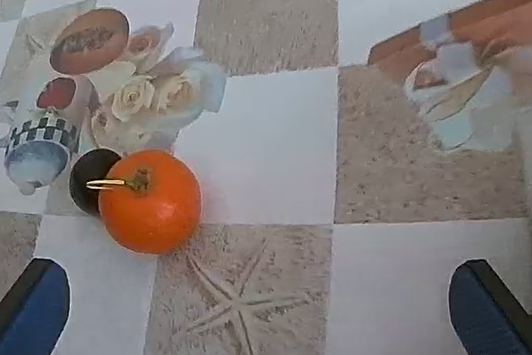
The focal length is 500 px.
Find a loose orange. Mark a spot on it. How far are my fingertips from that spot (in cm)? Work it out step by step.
Where the fingertips would meet: at (259, 264), depth ≈ 12.9 cm
Loose orange: at (151, 201), depth ≈ 15.9 cm
Ahead = object depth − fingertip depth = 15.9 − 12.9 = 3.0 cm
Right of the fingertips ≈ -3.5 cm
Down from the fingertips ≈ -1.2 cm
Straight-line distance = √(ahead² + right² + down²) = √(3.0² + (-3.5)² + (-1.2)²) = 4.8 cm
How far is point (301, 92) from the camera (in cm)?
18.9
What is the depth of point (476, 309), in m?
0.096
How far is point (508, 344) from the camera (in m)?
0.079
